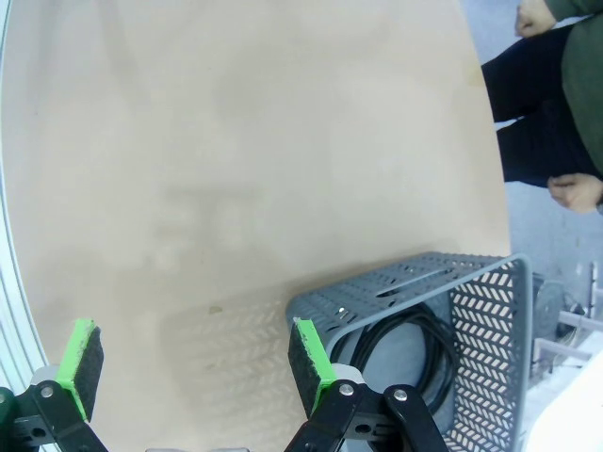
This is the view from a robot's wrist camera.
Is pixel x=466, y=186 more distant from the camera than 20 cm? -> Yes
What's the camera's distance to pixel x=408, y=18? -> 34.8 cm
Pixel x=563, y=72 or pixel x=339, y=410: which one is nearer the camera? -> Pixel x=339, y=410
